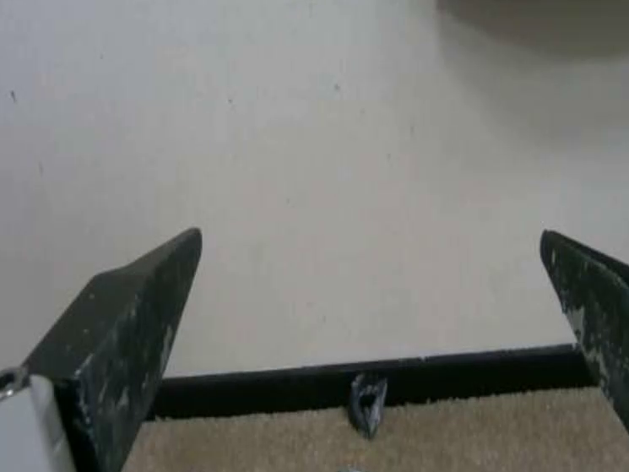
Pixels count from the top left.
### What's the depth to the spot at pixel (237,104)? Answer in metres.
0.416 metres.

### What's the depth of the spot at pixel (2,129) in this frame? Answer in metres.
0.436 metres.

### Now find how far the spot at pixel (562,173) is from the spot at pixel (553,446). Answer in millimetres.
249 millimetres.

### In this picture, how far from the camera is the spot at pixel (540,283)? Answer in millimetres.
487 millimetres.

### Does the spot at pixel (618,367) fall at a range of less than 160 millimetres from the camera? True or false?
True.

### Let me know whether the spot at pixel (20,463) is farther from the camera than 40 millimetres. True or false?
True.

